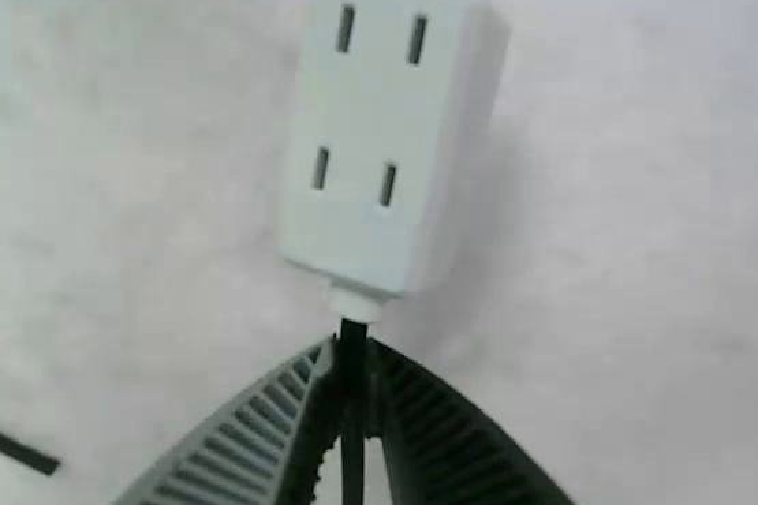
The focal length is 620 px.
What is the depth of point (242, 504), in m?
0.112
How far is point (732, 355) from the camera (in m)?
0.138
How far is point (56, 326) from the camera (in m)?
0.155
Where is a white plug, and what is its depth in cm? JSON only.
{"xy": [399, 71], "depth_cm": 11.6}
